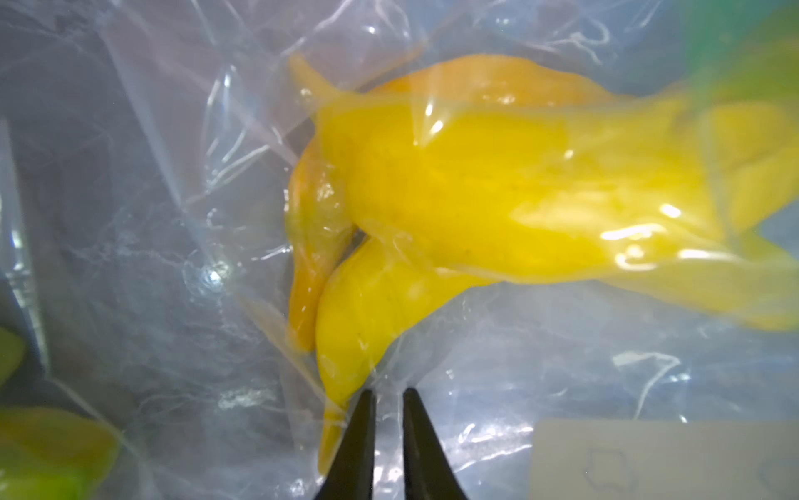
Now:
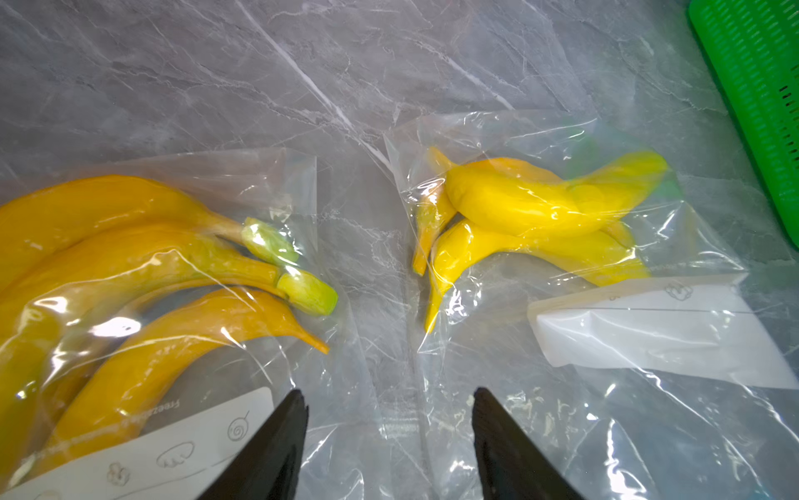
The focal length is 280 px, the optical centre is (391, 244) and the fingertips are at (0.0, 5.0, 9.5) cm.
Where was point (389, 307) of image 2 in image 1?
[267, 424]
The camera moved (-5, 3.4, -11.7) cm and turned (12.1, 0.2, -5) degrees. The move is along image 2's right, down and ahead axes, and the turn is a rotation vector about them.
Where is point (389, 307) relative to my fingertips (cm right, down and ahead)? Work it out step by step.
Same point in image 1: (267, 424)
Lens distortion: small
With the camera's turn undone = (267, 424) rotated by (-12.1, -0.2, 5) degrees = (222, 508)
Disparity in y = 508 − 307 = 201 px
Pixels from centre = 508 − 244 = 264 px
Depth = (focal length × move down − pixels from centre × move ahead) / disparity = (280 × 3.4 − 264 × (-11.7)) / 201 = (952 − (-3088.8)) / 201 = 4040.8 / 201 = 20.1 cm
Right of the camera ≈ -0.2 cm
Down from the camera ≈ 4.2 cm
Offset = (right, down, depth) − fingertips = (-0.2, 4.2, 20.1) − (0.0, 5.0, 9.5) = (-0.2, -0.8, 10.6) cm
Between the fingers? no
